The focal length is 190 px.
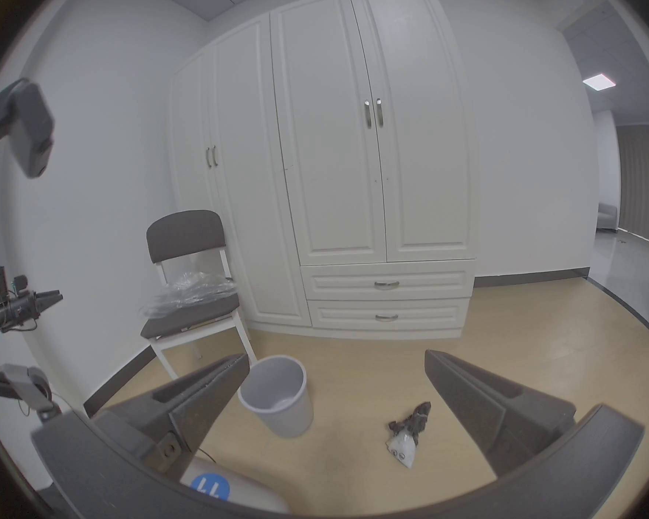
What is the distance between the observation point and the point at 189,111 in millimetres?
773

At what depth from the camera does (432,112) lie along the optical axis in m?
0.541

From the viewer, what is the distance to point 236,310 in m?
0.666

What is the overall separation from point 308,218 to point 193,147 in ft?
2.571

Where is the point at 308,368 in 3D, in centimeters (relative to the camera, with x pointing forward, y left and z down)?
(84.2, 8.2, 52.2)

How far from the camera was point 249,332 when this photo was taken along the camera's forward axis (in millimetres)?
1163

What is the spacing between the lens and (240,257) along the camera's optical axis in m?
0.991

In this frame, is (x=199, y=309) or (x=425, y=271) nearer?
(x=199, y=309)

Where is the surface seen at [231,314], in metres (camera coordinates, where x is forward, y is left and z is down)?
(0.653, 0.343, 0.201)

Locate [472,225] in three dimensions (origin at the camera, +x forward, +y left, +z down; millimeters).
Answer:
(640, -594, -139)

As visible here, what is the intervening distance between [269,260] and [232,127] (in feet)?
2.246

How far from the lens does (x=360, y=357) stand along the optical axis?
86.2cm

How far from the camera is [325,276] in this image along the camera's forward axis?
888 millimetres

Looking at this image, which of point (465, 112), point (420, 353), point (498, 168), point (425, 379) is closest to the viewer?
point (465, 112)

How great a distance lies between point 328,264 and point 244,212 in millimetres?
486

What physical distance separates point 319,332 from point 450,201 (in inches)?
35.73

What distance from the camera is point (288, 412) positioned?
456 millimetres

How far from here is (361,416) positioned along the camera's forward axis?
1.888ft

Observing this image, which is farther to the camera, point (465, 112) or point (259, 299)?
point (259, 299)

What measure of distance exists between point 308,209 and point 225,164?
50.0 centimetres

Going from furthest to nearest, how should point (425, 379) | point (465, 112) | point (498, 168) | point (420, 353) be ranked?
point (498, 168) → point (420, 353) → point (425, 379) → point (465, 112)

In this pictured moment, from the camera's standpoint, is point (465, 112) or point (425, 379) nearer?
point (465, 112)

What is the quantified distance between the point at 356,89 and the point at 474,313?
4.406 ft
